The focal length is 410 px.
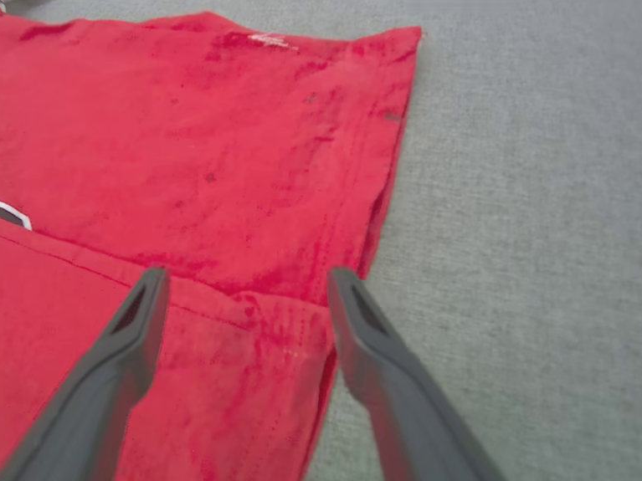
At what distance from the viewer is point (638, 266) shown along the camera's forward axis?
16.9 cm

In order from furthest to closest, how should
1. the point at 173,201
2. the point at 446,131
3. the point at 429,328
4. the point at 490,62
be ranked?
1. the point at 490,62
2. the point at 446,131
3. the point at 173,201
4. the point at 429,328

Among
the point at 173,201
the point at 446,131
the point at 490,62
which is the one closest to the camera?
the point at 173,201

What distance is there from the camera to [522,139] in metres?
0.20

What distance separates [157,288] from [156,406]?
0.06 metres

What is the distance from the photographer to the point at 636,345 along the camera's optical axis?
15.4cm

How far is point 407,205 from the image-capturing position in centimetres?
17.9

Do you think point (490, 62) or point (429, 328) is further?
point (490, 62)

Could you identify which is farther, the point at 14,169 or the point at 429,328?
the point at 14,169

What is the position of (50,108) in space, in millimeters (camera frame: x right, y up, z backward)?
(-153, 77, -211)

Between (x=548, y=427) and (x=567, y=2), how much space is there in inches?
9.48

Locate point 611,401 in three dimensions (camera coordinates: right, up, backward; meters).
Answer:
(0.092, -0.052, -0.145)

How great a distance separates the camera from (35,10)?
280mm

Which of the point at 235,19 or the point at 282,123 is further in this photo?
the point at 235,19

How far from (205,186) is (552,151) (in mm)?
151

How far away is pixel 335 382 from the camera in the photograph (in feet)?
0.47

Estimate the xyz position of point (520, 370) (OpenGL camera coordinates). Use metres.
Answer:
(0.065, -0.044, -0.148)

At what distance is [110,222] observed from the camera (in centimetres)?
17.0

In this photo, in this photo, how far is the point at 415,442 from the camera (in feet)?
0.22

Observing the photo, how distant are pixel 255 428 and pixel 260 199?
9.2cm

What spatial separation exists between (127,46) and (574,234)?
246 millimetres

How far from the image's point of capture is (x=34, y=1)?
0.955 feet

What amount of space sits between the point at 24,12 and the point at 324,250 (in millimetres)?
315
